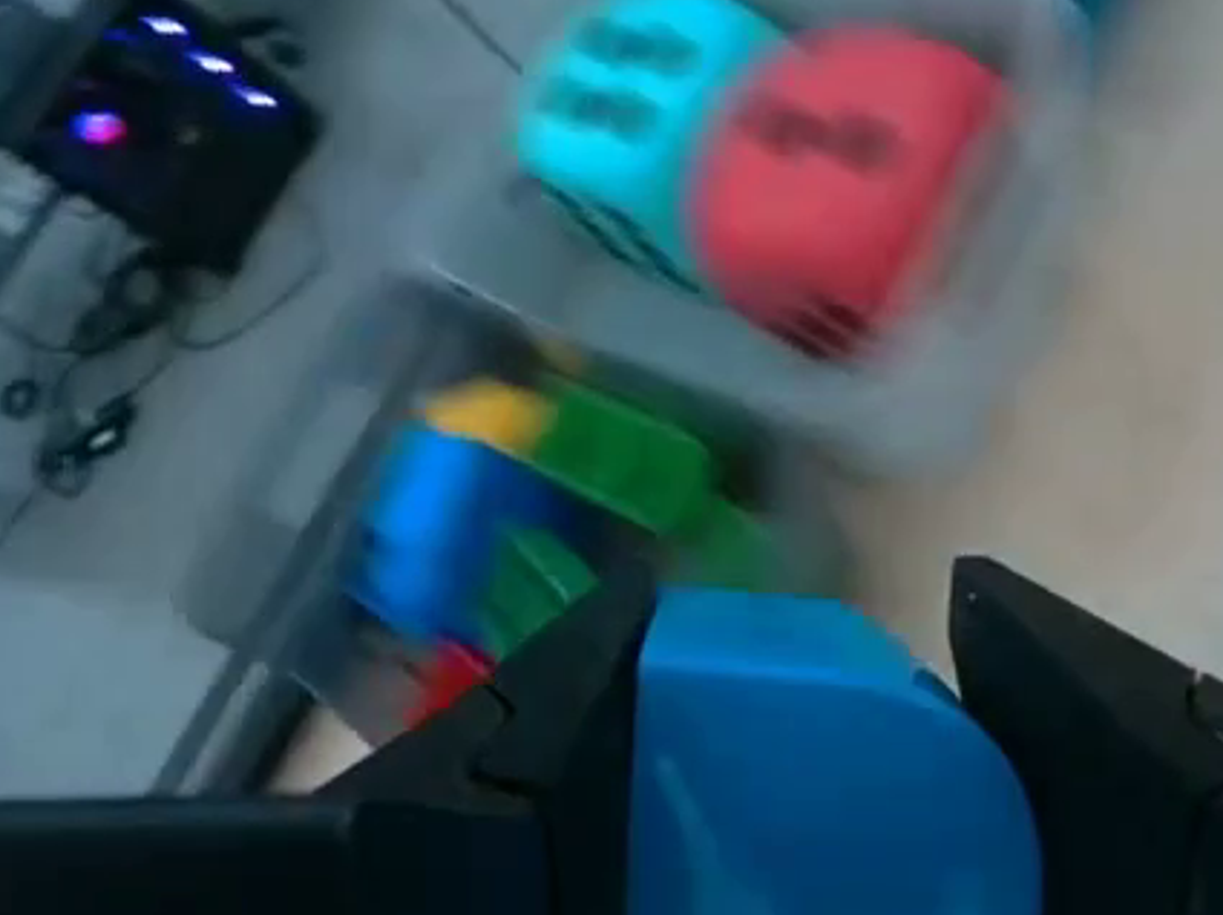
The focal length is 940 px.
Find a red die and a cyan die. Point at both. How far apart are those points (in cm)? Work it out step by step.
Red die: at (858, 119), depth ≈ 25.5 cm
Cyan die: at (628, 84), depth ≈ 30.4 cm
Difference in the image plane ≈ 7.3 cm
Depth difference = 30.4 − 25.5 = 4.9 cm
Total distance = √(difference in the image plane² + depth difference²) = √(7.3² + 4.9²) = 8.8 cm
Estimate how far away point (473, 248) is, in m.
0.338
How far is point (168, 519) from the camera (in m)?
1.937
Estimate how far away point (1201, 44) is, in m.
0.310
